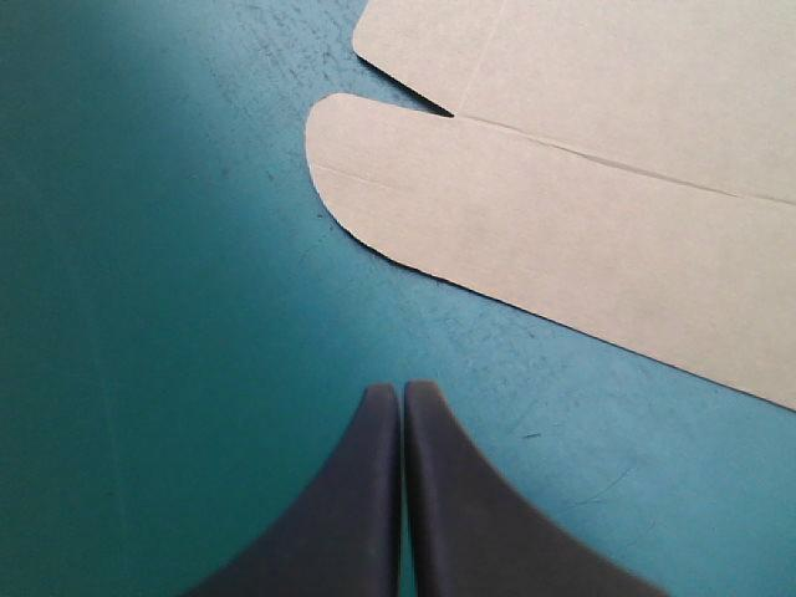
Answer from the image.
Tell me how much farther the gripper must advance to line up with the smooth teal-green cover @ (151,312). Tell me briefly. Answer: 0.26 m ahead.
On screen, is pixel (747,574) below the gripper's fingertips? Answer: Yes.
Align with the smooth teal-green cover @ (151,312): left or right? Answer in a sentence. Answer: For the smooth teal-green cover @ (151,312), it's left.
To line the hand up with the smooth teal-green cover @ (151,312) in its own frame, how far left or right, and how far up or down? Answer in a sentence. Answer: The gripper should go 0.15 m to the left and 0.09 m down.
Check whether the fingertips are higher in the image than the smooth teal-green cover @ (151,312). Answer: No.
